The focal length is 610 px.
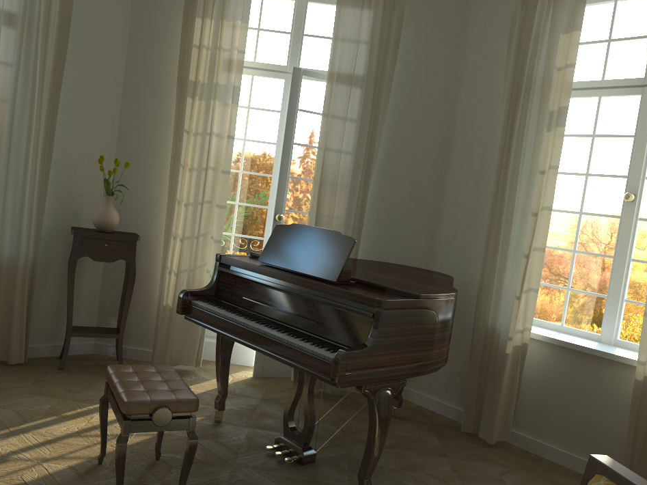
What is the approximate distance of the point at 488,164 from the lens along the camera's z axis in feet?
15.8

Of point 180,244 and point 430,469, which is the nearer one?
point 430,469

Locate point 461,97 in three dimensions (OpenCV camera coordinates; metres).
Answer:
(1.14, -1.20, 5.04)

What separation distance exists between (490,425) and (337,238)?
200 cm

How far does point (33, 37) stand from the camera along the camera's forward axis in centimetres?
448

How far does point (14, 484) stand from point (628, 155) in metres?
4.36

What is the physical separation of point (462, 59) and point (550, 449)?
310 cm

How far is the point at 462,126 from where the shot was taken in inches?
197

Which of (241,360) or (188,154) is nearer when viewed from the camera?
(188,154)

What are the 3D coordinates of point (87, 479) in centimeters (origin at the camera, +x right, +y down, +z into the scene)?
(-123, 123, 311)

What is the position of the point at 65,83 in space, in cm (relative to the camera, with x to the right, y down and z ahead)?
(-208, -128, 487)

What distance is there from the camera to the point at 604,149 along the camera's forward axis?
4485 mm

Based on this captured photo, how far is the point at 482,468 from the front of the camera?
13.1 feet

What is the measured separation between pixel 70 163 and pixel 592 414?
14.4ft

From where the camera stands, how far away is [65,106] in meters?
4.89

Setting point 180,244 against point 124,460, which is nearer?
point 124,460

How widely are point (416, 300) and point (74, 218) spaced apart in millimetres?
3253

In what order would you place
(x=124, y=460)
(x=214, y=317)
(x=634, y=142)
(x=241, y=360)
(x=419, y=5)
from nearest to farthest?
(x=124, y=460) < (x=214, y=317) < (x=634, y=142) < (x=419, y=5) < (x=241, y=360)

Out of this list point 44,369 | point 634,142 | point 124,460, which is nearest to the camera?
point 124,460

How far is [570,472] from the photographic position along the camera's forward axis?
163 inches

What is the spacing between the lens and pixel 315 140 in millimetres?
5288

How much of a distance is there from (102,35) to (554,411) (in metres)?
4.59

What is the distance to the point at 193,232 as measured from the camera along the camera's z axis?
16.6ft
